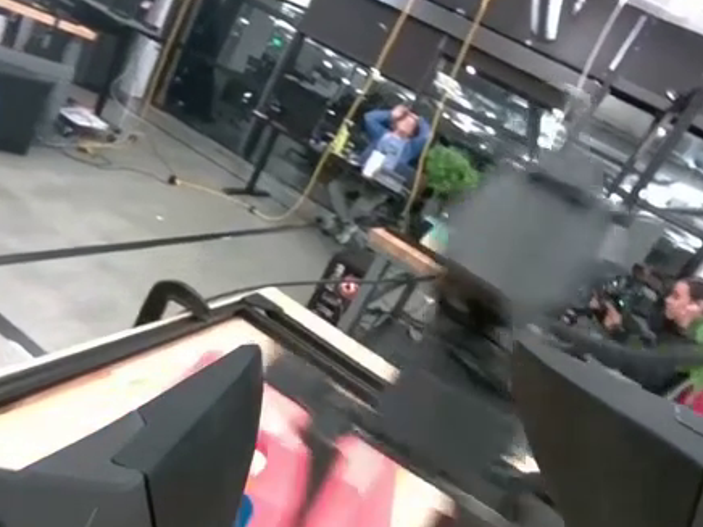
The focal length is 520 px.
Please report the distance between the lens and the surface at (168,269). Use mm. 2602 millimeters.
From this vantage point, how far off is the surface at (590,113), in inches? 156.7 inches.
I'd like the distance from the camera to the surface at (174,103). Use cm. 473.0 centimeters.
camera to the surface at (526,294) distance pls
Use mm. 214 millimeters.
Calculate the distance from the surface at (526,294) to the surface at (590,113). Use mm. 4298 millimeters.
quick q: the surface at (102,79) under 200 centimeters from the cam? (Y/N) N.
